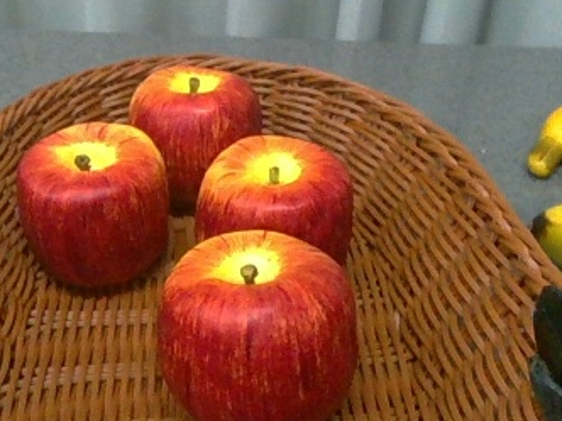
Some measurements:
| viewer distance to the apples near (259, 328) | 21.7 centimeters |
| the basket near (451, 249) z distance from camera | 30.0 centimeters |
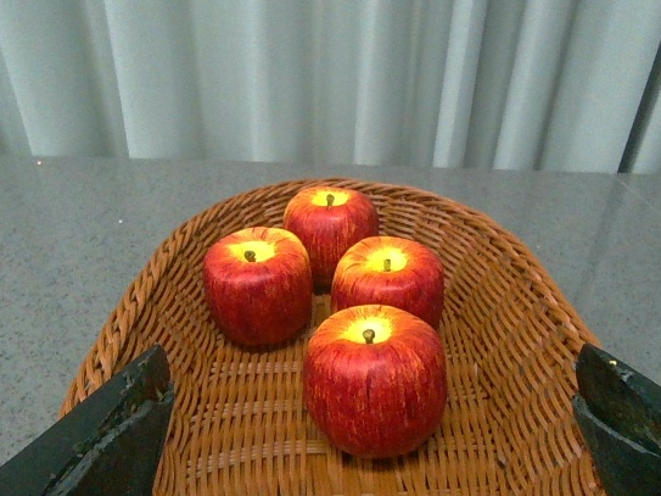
| viewer distance to the point at (298, 163) | 66.9 centimeters |
| the basket near (504, 316) z distance from camera | 29.5 centimeters |
